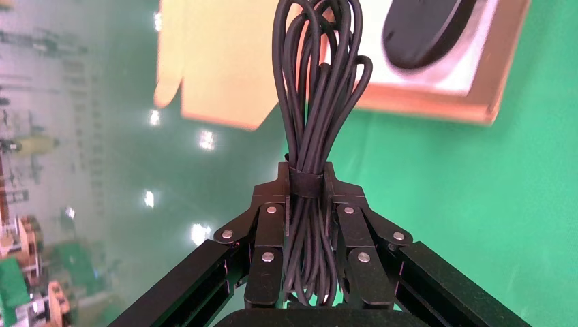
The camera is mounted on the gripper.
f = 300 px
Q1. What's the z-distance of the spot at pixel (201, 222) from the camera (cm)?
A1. 50.5 cm.

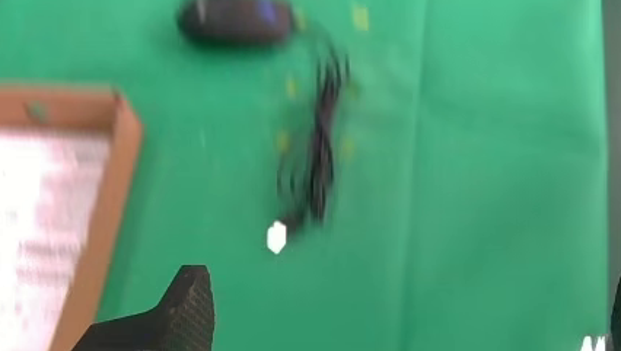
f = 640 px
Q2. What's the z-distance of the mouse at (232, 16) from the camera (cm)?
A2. 61.0 cm.

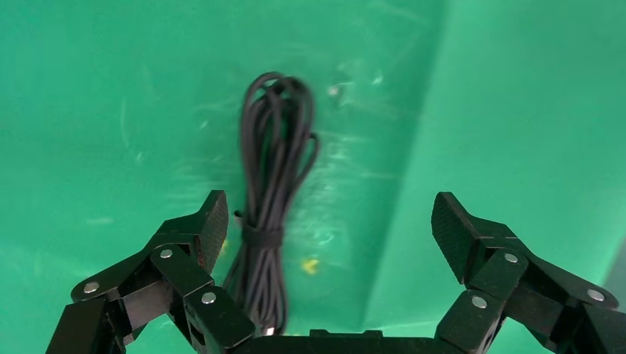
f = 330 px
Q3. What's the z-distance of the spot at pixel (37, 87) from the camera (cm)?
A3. 20.6 cm.

